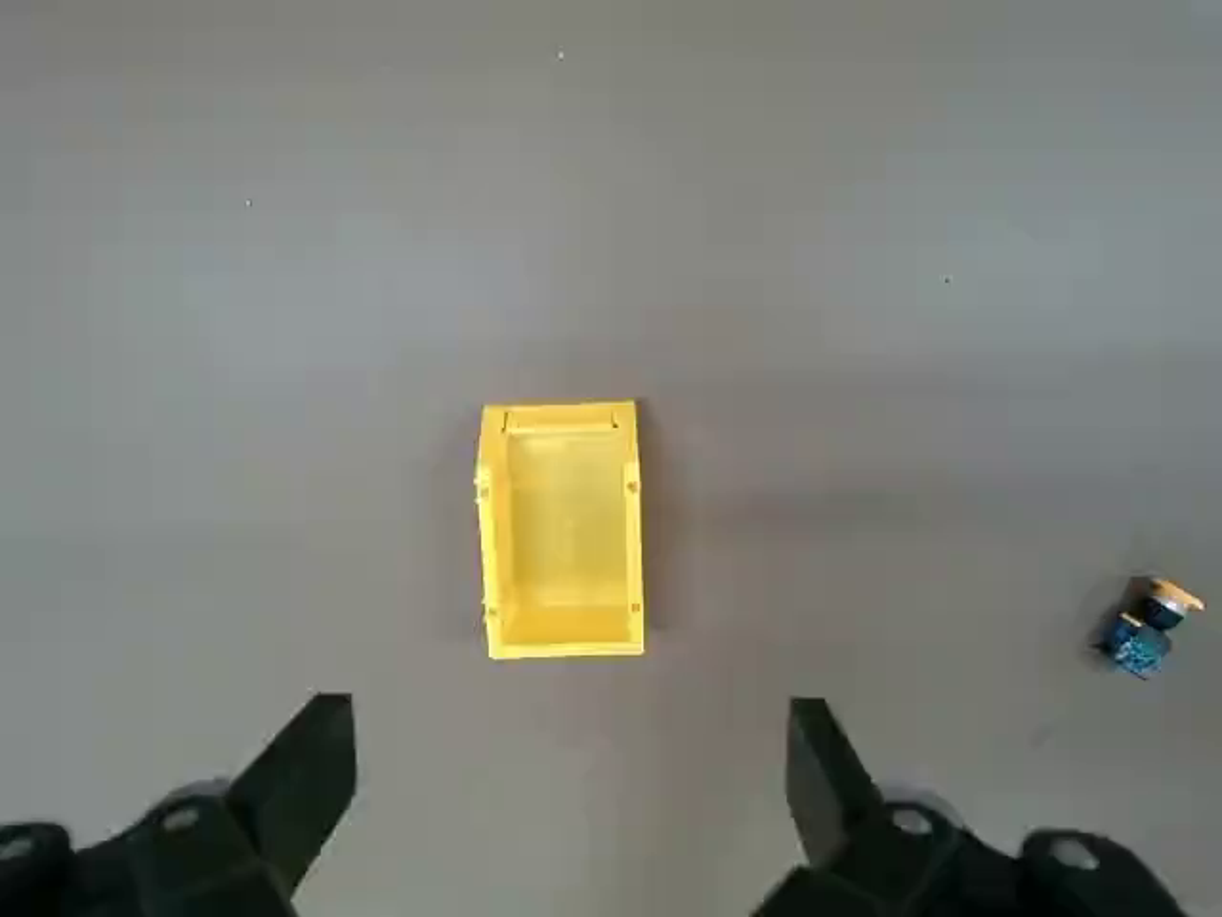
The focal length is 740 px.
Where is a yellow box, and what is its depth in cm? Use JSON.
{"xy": [558, 467], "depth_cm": 58.8}
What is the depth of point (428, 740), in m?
0.633
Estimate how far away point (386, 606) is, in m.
0.609
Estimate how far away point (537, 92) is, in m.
0.537
